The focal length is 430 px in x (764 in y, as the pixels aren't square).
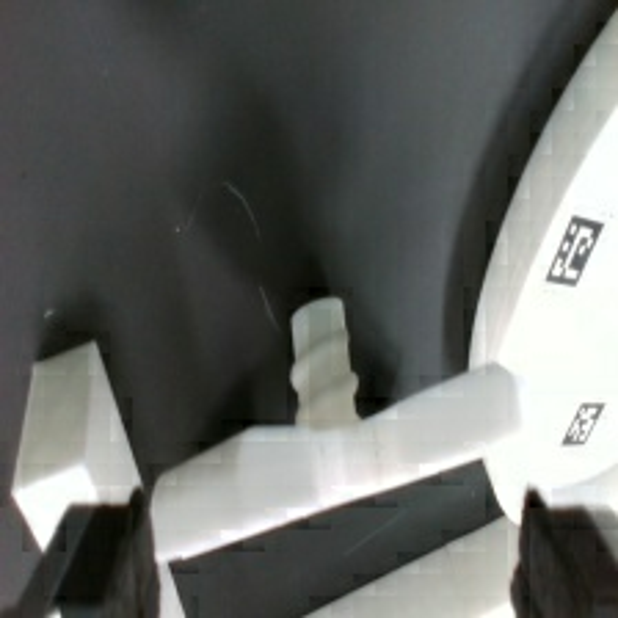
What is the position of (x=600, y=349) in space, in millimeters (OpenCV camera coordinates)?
(147, 13, 224)

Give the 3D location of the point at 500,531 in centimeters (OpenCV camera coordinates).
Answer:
(11.7, 8.0, 27.3)

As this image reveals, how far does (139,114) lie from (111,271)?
3.4 centimetres

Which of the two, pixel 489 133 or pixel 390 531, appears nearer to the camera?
pixel 489 133

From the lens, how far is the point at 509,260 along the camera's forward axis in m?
0.174

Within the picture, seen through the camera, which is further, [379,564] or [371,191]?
[379,564]

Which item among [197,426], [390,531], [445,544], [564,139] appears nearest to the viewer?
[564,139]

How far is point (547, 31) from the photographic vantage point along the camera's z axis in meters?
0.150

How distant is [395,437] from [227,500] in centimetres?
5.4

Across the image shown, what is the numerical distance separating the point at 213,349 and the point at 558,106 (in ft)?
0.453

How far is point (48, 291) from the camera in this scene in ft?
0.459

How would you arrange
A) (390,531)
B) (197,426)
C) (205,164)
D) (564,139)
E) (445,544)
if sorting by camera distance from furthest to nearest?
(445,544), (390,531), (197,426), (564,139), (205,164)

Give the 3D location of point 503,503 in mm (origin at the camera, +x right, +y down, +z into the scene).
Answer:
(100, 59, 230)

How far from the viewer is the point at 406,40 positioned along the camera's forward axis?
0.454 feet

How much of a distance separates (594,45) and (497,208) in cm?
4.5

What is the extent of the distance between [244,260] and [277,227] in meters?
0.014

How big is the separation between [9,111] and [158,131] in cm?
3.8

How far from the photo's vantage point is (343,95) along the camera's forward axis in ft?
0.460

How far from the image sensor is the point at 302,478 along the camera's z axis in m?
0.116

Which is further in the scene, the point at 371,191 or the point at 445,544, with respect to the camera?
the point at 445,544

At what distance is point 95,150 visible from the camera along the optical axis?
0.417 feet

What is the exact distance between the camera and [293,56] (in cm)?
13.1

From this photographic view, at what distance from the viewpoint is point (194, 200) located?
0.141 metres
